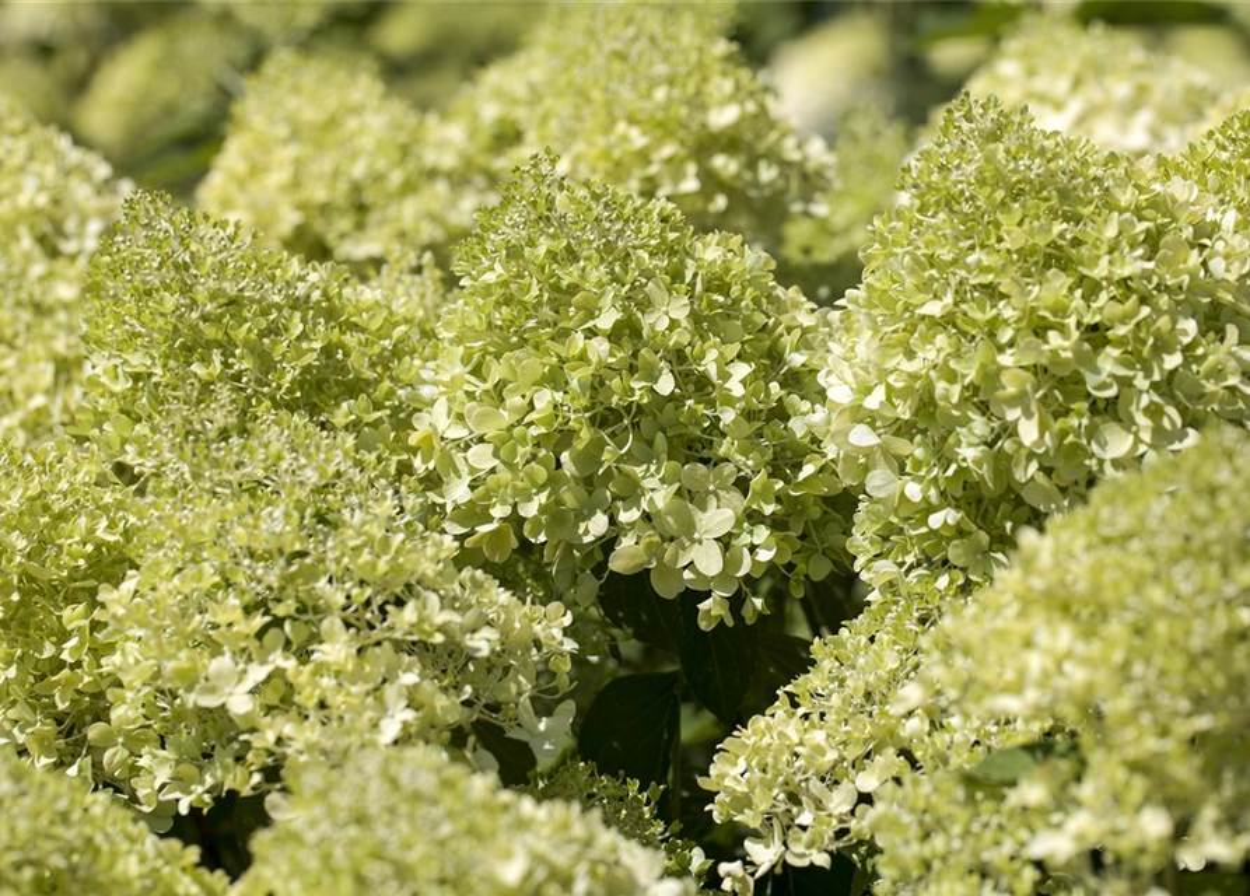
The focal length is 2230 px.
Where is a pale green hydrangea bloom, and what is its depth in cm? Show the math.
Location: (303, 622)
Opposite edges: (109, 630), (563, 609)
Apparent size = √((563 - 109)² + (630 - 609)²) = 454 px
Physical size ≈ 13.5 cm
Depth = focal length · physical size / apparent size = 2230 · 13.5 / 454 = 66.3 cm
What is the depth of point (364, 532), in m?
0.658
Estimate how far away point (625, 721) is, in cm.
78.0
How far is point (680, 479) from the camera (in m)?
0.703
